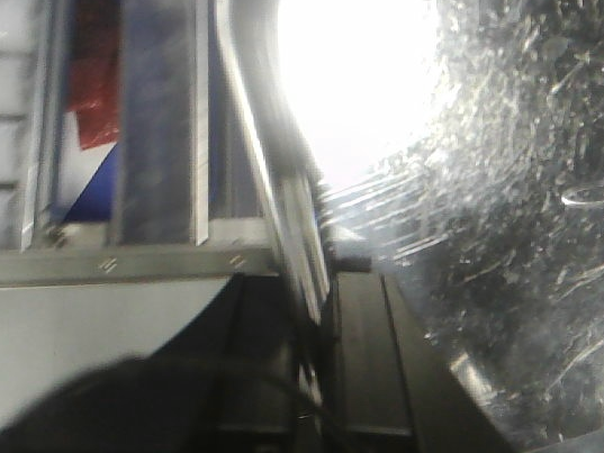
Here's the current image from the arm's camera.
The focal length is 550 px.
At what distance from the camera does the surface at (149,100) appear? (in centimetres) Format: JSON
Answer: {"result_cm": 24.9}
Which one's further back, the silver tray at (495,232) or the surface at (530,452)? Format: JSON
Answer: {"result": "surface at (530,452)"}
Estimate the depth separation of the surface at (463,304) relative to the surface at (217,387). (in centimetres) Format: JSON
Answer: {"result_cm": 14.7}
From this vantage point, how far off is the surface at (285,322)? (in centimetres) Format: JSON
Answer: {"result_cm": 10.3}
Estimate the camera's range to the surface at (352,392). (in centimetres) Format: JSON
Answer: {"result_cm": 8.3}
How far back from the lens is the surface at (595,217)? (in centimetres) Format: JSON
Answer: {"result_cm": 21.7}
